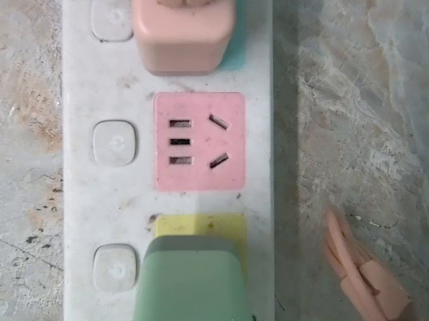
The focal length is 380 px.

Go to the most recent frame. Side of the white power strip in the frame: left.
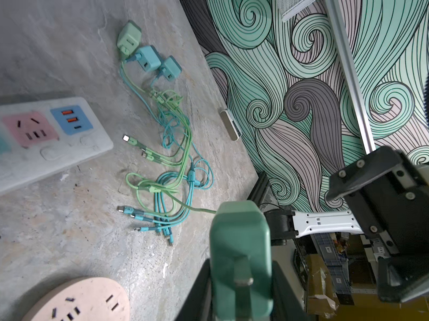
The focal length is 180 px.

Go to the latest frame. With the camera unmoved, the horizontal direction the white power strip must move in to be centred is right.
